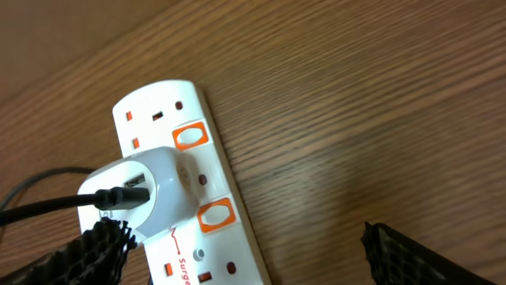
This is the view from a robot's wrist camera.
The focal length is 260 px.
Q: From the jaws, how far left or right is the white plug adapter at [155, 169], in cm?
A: left by 5.0 cm
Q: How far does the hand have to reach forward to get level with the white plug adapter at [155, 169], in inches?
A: around 1.7 in
